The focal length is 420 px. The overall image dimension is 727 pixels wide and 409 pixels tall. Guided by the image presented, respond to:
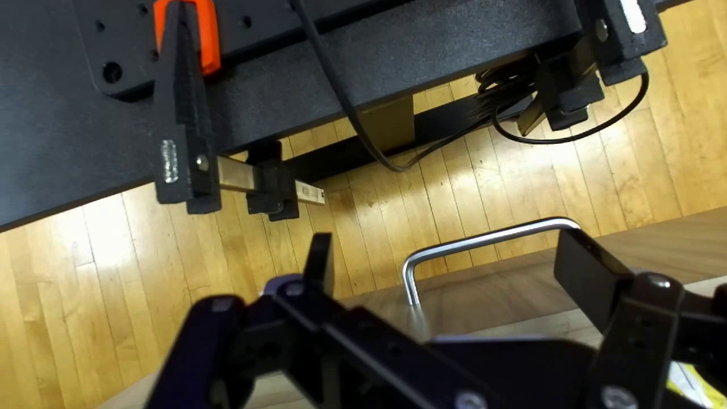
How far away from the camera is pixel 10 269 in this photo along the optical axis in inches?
44.82

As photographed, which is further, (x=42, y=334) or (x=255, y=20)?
(x=42, y=334)

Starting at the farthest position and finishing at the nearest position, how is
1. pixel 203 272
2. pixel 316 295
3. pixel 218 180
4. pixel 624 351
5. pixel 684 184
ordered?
pixel 203 272, pixel 684 184, pixel 218 180, pixel 316 295, pixel 624 351

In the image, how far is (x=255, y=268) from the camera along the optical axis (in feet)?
3.398

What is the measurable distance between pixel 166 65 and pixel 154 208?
100.2 centimetres

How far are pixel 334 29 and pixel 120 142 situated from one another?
0.134 m

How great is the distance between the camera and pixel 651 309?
0.097 metres

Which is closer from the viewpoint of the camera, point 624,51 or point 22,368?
point 624,51

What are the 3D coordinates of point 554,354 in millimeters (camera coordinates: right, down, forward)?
(42, 33, 93)

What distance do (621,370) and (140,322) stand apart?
121.2 centimetres

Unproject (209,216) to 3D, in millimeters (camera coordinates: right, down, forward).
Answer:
(-397, 29, 1058)

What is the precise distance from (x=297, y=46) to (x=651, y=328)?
200 mm

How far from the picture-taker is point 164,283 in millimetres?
1069

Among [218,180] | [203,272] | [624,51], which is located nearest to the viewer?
[624,51]

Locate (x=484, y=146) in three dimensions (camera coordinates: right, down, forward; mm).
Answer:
(275, -136, 973)

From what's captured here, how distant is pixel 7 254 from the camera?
1139mm

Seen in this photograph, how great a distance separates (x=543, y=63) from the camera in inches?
9.71

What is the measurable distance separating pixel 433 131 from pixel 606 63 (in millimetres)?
754

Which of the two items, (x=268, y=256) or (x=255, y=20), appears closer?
(x=255, y=20)

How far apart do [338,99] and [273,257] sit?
2.815 feet

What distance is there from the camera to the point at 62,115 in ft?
0.779

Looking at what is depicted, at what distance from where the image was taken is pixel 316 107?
0.730ft

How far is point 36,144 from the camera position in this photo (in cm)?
24.0
